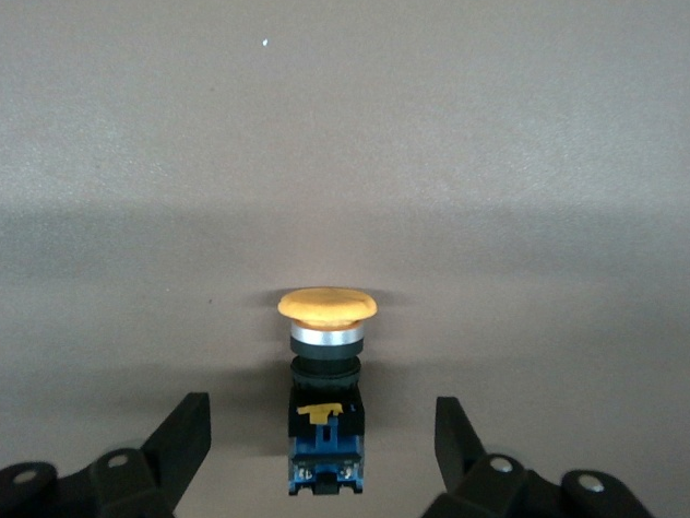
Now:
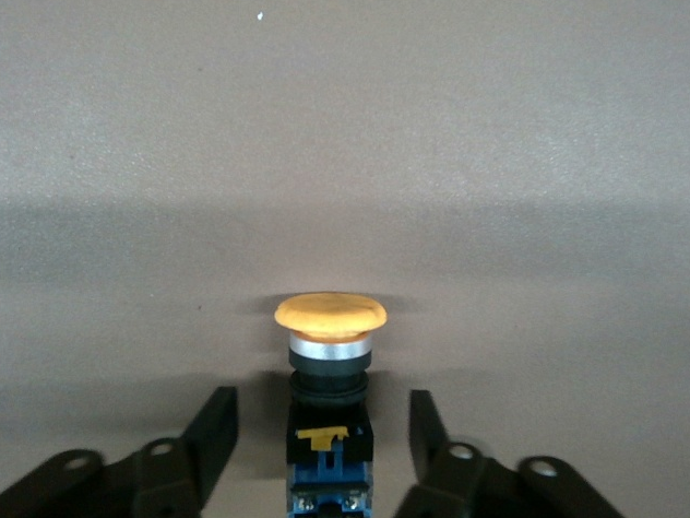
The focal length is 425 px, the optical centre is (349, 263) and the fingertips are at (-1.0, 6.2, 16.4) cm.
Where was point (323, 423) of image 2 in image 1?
[321, 400]
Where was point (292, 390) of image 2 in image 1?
[293, 373]
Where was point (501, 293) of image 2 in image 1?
[481, 288]
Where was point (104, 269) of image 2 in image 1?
[125, 266]
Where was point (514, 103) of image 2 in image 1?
[491, 118]
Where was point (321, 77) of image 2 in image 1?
[319, 95]
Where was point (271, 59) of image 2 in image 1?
[275, 80]
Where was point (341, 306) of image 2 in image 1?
[336, 298]
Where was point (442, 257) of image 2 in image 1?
[427, 256]
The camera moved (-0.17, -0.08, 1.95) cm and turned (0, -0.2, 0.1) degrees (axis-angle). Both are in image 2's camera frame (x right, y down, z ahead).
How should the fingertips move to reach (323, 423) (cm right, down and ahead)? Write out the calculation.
Match in image 1: (321, 400)
Lens distortion: small
Without the rotation = (321, 400) rotated by (0, 0.2, -0.1) degrees = (323, 400)
Parallax in y = 400 - 423 = -23 px
Pixels from centre = 400 - 263 = 137 px
Depth = (focal length * move down - pixels from centre * move ahead) / parallax = (425 * (-0.08) - 137 * 1.95) / (-23) = (-34 - 267.15) / (-23) = -301.15 / (-23) = 13.1 cm
Right of the camera = (x - centre x) * depth / focal length = (323 - 349) * 13.1 / 425 = -0.8 cm
Down from the camera = (y - centre y) * depth / focal length = (423 - 263) * 13.1 / 425 = 4.9 cm
From the fingertips = (right, down, depth) - fingertips = (-0.8, 4.9, 13.1) - (-1.0, 6.2, 16.4) = (0.2, -1.3, -3.3) cm
Between the fingers? maybe
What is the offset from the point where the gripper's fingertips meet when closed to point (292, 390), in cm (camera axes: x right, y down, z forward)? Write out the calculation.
Match in image 1: (293, 373)
Lens distortion: small
Without the rotation = (293, 373) rotated by (0, 0.2, -0.1) degrees = (295, 373)
Parallax in y = 373 - 390 = -17 px
Pixels from centre = 373 - 263 = 110 px
Depth = (focal length * move down - pixels from centre * move ahead) / parallax = (425 * (-0.08) - 110 * 1.95) / (-17) = (-34 - 214.5) / (-17) = -248.5 / (-17) = 14.6 cm
Right of the camera = (x - centre x) * depth / focal length = (292 - 349) * 14.6 / 425 = -2.0 cm
Down from the camera = (y - centre y) * depth / focal length = (390 - 263) * 14.6 / 425 = 4.4 cm
From the fingertips = (right, down, depth) - fingertips = (-2.0, 4.4, 14.6) - (-1.0, 6.2, 16.4) = (-1.0, -1.8, -1.8) cm
Between the fingers? no
